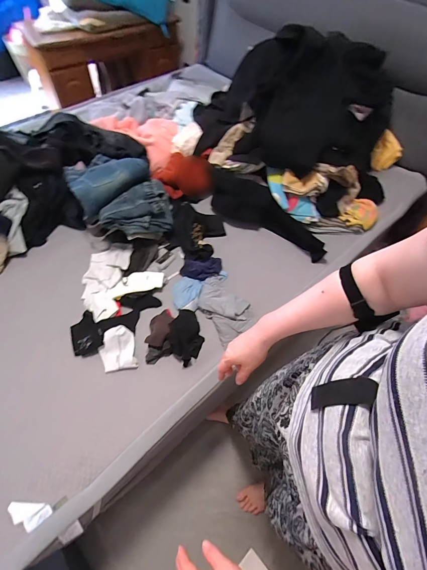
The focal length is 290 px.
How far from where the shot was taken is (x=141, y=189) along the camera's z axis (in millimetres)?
1132

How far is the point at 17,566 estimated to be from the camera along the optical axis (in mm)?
650

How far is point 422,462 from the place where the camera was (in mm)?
219

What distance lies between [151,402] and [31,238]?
31.82 inches

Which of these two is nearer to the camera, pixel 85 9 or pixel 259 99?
pixel 259 99

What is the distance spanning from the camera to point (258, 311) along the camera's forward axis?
1209 millimetres

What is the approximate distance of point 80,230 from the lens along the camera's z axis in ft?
4.068

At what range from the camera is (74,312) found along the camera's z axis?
1020 millimetres

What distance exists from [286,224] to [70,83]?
196.5 cm

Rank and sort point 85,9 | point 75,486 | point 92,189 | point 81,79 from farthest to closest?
point 81,79 → point 85,9 → point 92,189 → point 75,486

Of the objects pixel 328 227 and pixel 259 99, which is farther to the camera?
pixel 328 227

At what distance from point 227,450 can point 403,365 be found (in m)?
1.238

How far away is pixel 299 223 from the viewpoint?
1225 millimetres

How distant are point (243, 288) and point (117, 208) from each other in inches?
23.02

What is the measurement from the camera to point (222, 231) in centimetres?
128.7

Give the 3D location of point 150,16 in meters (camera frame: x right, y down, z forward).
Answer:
(-0.440, -1.870, 2.043)

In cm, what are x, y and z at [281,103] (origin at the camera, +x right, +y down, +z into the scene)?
(26.9, -71.5, 115.6)

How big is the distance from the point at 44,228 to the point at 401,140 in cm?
168.1

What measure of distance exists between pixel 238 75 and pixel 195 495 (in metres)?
1.772

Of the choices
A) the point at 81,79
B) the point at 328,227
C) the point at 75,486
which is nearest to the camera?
the point at 75,486

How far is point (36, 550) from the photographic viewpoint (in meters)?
0.675

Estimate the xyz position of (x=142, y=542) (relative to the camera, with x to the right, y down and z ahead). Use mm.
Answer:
(-267, 970, 1106)

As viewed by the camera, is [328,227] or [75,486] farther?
[328,227]
